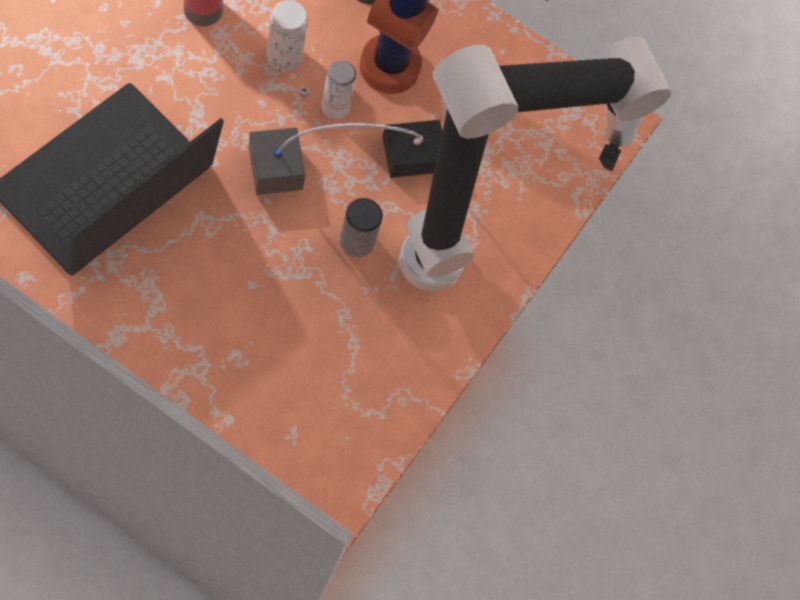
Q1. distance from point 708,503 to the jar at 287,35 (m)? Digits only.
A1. 1.45

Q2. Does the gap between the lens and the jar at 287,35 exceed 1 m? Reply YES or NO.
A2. YES

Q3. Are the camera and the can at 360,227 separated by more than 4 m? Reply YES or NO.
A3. NO

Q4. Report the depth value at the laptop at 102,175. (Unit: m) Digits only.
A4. 2.74

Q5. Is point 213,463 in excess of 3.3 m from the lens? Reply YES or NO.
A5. NO

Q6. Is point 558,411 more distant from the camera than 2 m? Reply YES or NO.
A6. YES

